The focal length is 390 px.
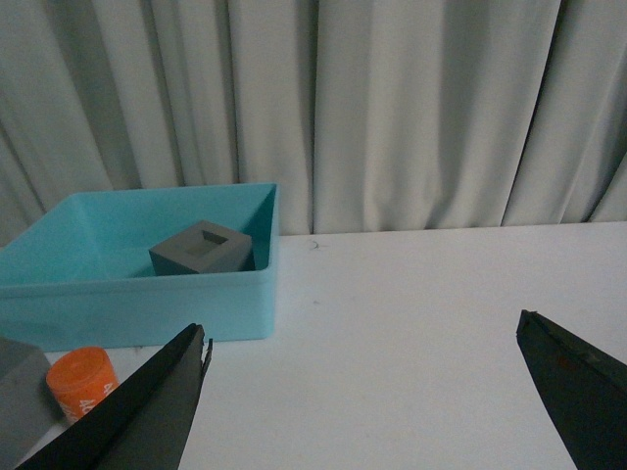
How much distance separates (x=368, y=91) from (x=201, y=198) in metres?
0.286

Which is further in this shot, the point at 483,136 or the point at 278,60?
the point at 483,136

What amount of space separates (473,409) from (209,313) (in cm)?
28.1

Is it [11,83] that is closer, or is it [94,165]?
[11,83]

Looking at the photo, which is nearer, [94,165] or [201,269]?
[201,269]

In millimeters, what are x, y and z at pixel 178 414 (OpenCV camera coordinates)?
(-29, 38, 83)

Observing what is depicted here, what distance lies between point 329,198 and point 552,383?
53.7 cm

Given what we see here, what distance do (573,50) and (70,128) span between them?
0.680 meters

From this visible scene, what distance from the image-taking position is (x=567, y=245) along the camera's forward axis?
1.985 ft

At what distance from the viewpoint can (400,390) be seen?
1.273ft

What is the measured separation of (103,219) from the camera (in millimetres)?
598

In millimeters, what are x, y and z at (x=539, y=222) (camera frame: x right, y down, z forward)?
(382, -29, 657)

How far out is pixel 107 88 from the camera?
20.80 inches

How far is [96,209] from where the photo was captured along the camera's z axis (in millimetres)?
589

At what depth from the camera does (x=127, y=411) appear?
6.9cm

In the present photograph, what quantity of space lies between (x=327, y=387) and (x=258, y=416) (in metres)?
0.074

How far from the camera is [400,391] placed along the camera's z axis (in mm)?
387

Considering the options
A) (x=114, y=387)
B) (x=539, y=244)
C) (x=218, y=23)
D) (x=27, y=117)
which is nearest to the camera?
(x=114, y=387)

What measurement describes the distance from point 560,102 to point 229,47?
45.2cm

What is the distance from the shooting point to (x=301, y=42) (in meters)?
0.496

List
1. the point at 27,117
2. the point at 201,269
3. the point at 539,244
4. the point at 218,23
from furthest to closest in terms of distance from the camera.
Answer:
1. the point at 539,244
2. the point at 27,117
3. the point at 218,23
4. the point at 201,269

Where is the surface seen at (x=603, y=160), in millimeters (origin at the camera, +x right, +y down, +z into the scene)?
(453, -125, 603)

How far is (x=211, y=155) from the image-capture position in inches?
22.30
